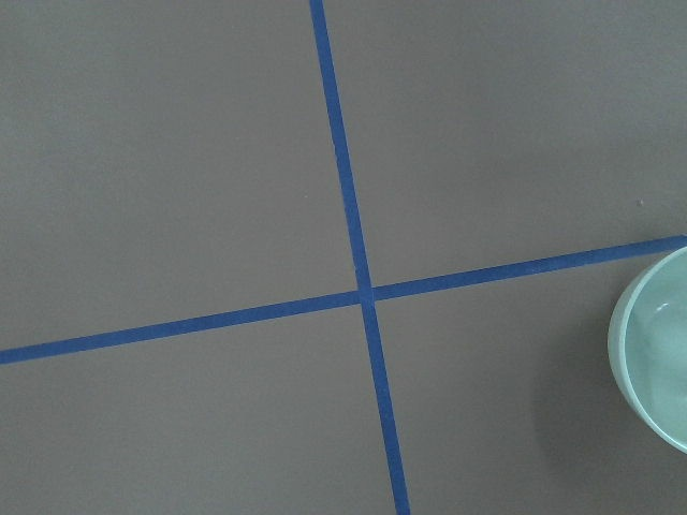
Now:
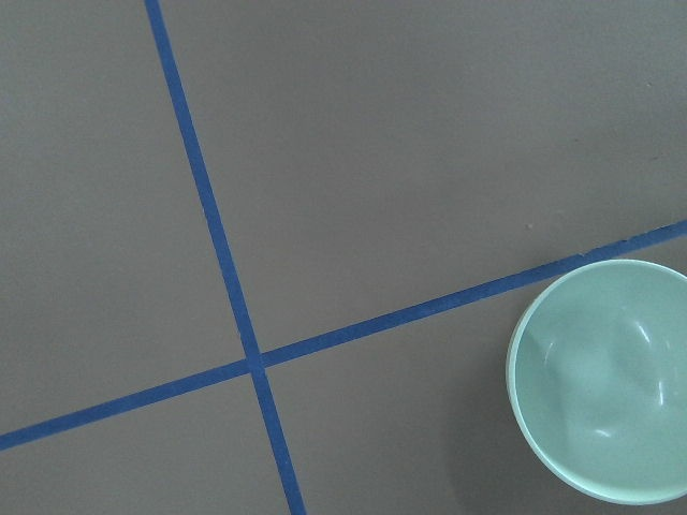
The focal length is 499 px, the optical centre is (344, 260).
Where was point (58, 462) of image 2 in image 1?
[175, 362]
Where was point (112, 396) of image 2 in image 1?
[231, 308]
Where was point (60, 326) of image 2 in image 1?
[190, 238]
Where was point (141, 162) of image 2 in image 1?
[280, 95]
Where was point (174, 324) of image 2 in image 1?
[295, 250]
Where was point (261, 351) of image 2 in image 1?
[372, 285]
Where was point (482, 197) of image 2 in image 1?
[599, 169]
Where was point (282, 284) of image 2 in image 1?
[400, 226]
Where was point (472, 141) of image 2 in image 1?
[597, 114]
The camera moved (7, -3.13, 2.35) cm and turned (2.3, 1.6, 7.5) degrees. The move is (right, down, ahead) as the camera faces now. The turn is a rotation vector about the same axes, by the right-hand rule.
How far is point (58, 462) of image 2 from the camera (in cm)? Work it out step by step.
Same point in image 1: (175, 362)
Lens distortion: small
Without the rotation = (175, 362) rotated by (-2.3, -1.6, -7.5) degrees = (174, 407)
Disparity in x = 174 - 58 = 116 px
Pixels from centre = 174 - 344 = -170 px
Depth = (focal length × move right - pixels from centre × move ahead) / disparity = (499 × 7 - (-170) × 2.35) / 116 = (3493 - (-399.5)) / 116 = 3892.5 / 116 = 33.6 cm
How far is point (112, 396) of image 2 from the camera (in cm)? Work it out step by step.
Same point in image 1: (231, 308)
Lens distortion: small
Without the rotation = (231, 308) rotated by (-2.3, -1.6, -7.5) degrees = (224, 344)
Disparity in x = 224 - 112 = 112 px
Pixels from centre = 224 - 344 = -120 px
Depth = (focal length × move right - pixels from centre × move ahead) / disparity = (499 × 7 - (-120) × 2.35) / 112 = (3493 - (-282)) / 112 = 3775 / 112 = 33.7 cm
